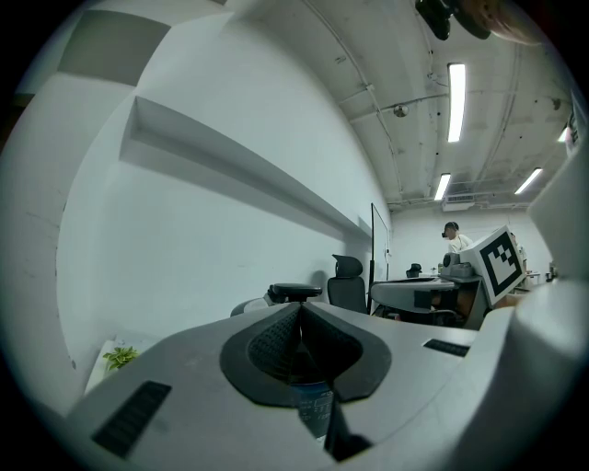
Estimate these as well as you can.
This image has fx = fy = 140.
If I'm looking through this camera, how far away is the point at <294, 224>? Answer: Close to 841 mm.
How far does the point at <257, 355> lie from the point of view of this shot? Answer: I'd say 54 mm.
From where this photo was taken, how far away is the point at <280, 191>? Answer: 764 mm or so.
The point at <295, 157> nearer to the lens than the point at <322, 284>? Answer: Yep
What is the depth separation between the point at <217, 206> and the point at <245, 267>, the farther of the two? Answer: That's about 80 mm.
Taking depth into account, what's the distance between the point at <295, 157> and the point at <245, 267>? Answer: Close to 586 mm.
